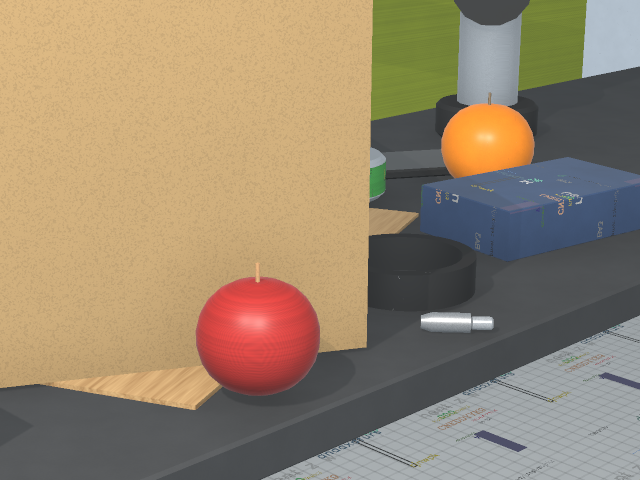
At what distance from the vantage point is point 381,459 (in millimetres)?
2016

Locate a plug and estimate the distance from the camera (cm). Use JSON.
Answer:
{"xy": [454, 322], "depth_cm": 81.7}

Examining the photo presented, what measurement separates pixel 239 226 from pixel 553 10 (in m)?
1.609

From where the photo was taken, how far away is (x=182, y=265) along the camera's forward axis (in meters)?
0.742

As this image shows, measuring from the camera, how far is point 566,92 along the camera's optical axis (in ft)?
5.281

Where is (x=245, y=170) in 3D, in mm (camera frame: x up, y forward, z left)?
(38, 738, 41)

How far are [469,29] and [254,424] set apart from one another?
725mm

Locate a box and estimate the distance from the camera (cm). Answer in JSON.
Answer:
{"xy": [532, 207], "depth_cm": 96.3}

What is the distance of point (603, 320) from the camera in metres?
0.898

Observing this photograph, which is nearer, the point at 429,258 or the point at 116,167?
the point at 116,167

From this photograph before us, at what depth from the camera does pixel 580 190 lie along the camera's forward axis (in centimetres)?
100.9

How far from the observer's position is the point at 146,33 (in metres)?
0.700

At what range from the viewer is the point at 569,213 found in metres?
0.989

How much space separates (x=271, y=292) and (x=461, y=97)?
69.3 centimetres

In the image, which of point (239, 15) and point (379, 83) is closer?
point (239, 15)

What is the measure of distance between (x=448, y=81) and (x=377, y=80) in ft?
0.543

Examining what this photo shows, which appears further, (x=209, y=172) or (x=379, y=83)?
(x=379, y=83)

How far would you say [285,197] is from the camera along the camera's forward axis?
0.749 m

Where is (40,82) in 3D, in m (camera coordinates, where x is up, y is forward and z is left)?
(0.081, 0.690, 0.144)
